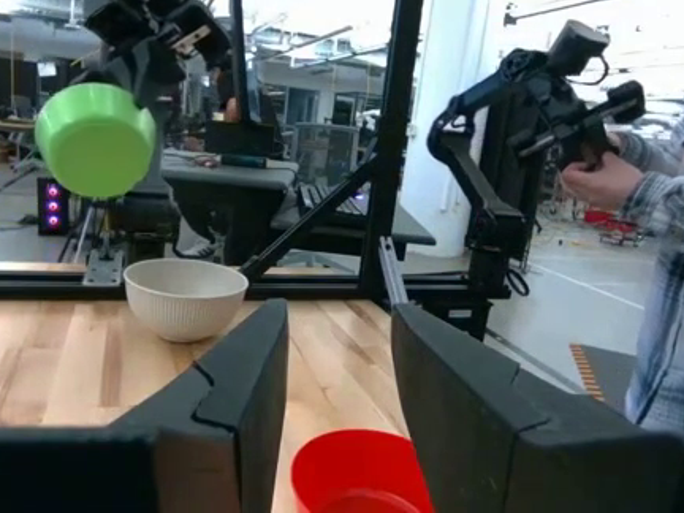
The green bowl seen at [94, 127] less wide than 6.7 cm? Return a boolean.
false

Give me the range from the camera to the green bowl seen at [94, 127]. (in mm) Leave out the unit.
482

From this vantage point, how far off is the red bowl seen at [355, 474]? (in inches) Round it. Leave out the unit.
15

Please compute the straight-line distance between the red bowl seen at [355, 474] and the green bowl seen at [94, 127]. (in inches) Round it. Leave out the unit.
15

